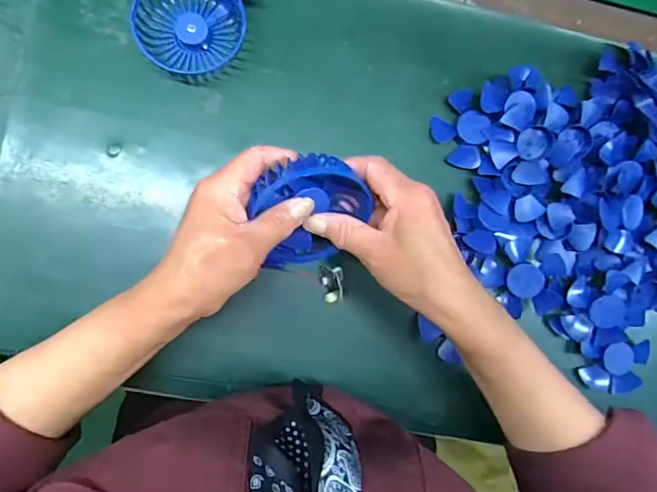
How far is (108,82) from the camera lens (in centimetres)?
36.3

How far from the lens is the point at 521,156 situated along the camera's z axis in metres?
0.408

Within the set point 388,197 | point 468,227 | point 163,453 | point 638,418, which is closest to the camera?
point 163,453

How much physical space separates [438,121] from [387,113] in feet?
0.163

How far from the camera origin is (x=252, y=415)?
31.2 cm

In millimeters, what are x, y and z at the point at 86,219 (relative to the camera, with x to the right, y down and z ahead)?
(-205, -24, 366)

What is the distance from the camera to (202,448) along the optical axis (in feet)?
0.892

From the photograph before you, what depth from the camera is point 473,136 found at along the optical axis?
0.409 metres

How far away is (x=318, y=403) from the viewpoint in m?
0.324

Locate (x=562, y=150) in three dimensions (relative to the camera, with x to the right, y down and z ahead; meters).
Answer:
(0.220, -0.092, 0.424)

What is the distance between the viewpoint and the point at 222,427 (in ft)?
0.963

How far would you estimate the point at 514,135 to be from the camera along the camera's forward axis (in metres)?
0.404

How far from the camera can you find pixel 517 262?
16.51 inches

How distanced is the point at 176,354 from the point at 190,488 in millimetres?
142

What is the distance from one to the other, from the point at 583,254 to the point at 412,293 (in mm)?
229

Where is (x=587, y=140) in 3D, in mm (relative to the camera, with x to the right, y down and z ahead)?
(236, -98, 411)

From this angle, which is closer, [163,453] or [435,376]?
[163,453]

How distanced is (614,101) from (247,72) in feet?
1.127

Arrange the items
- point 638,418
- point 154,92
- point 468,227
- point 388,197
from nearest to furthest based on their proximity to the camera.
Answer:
point 388,197, point 638,418, point 154,92, point 468,227

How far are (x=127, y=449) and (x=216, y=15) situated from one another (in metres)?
0.337

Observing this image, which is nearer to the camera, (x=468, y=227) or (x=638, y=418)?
(x=638, y=418)

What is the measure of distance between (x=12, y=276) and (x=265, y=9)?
0.314m

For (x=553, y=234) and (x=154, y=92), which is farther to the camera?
(x=553, y=234)
